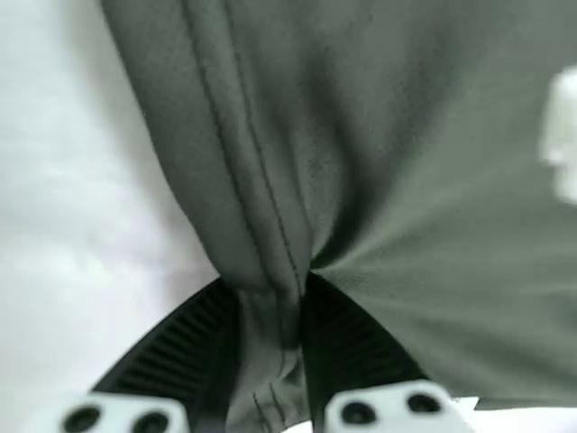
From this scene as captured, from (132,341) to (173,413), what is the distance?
0.190 feet

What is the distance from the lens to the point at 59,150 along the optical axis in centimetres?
8.2

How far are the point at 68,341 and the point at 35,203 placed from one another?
0.169 ft

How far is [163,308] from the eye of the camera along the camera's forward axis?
0.374 ft

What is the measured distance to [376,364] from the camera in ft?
0.285

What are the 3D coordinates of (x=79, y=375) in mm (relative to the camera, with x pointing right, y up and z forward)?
(-68, -52, 133)

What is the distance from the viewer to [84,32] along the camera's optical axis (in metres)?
0.069

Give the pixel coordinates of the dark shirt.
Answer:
[361,161]

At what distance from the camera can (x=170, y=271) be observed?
0.105 m

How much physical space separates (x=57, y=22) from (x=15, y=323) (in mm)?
88

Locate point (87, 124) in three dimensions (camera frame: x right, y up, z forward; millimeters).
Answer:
(-39, 18, 79)

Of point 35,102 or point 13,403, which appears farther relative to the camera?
point 13,403

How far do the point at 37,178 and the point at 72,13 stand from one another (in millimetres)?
36

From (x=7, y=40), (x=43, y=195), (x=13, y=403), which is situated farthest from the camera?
(x=13, y=403)

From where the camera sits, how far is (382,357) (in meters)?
0.089

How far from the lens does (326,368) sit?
0.086 metres

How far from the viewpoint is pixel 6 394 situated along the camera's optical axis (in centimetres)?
13.9

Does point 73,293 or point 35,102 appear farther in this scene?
point 73,293
